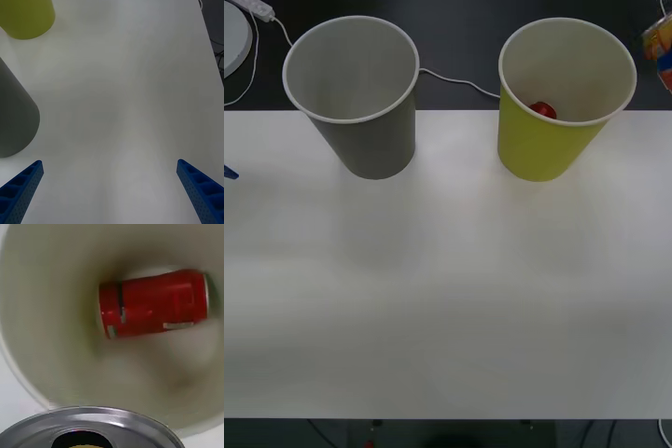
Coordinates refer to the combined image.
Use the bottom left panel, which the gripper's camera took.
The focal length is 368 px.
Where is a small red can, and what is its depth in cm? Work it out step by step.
Location: (154, 303)
Opposite edges: (99, 313), (214, 294)
Size in pixels = √((214 − 99)² + (313 − 294)²) = 117 px
True size ≈ 13.6 cm
Distance from the camera = focal length × true size ÷ size in pixels = 368 × 13.6 ÷ 117 = 42.8 cm
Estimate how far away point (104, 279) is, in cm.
42.3
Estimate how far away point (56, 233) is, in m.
0.30
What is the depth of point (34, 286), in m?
0.31
